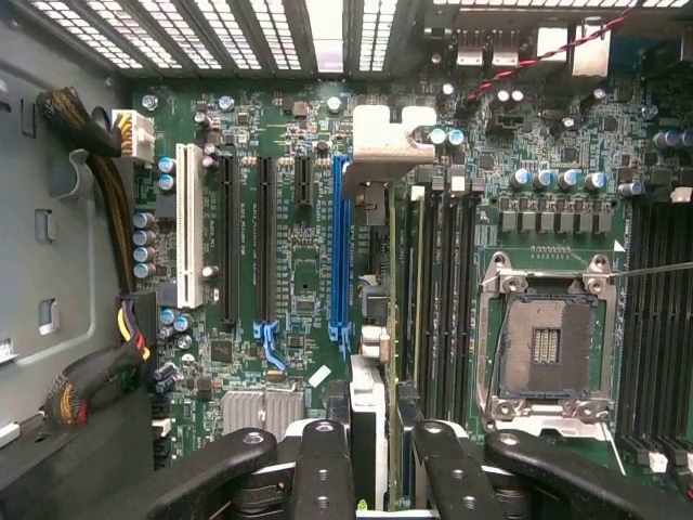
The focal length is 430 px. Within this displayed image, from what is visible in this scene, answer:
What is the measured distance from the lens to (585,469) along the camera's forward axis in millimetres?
87

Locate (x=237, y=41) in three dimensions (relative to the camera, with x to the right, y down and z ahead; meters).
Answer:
(-0.047, -0.098, 0.186)

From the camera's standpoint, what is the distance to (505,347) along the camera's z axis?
237mm

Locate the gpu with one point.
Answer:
(375, 324)

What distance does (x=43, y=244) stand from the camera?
0.177 m

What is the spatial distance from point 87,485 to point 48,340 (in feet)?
0.204

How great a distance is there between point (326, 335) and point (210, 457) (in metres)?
0.150

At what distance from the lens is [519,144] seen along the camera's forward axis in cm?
23.1

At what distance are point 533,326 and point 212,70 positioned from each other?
0.719 feet

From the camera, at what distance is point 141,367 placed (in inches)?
8.36

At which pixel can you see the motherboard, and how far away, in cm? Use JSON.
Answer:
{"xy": [293, 283], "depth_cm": 23.7}

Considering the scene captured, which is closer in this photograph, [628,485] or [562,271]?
[628,485]

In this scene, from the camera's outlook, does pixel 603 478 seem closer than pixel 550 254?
Yes

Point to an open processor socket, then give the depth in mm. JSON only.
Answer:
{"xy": [547, 340], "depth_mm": 237}

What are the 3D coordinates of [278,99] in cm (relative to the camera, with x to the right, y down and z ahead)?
(-3.6, -9.0, 23.0)

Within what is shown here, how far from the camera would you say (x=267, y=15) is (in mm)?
162

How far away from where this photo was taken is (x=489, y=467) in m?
0.095

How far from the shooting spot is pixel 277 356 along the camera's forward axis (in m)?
0.239

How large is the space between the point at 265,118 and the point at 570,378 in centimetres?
22.2

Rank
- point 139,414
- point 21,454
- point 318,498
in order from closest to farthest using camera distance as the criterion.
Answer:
point 318,498 < point 21,454 < point 139,414
